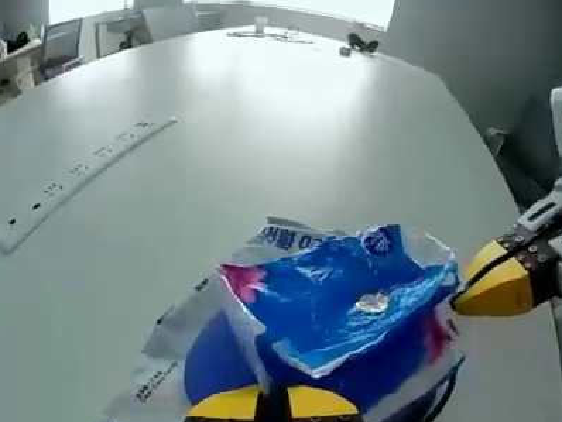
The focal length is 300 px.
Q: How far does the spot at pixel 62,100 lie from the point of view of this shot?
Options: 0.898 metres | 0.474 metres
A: 0.474 metres
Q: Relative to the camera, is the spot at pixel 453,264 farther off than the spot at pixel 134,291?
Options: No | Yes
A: No
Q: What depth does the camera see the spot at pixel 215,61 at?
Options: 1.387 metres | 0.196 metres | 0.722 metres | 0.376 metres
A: 0.722 metres
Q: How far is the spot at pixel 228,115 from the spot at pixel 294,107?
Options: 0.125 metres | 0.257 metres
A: 0.125 metres
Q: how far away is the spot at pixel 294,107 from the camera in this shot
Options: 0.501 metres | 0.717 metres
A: 0.501 metres
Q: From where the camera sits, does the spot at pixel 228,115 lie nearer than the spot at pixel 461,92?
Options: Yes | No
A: Yes
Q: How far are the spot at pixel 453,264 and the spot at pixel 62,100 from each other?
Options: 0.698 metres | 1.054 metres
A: 0.698 metres
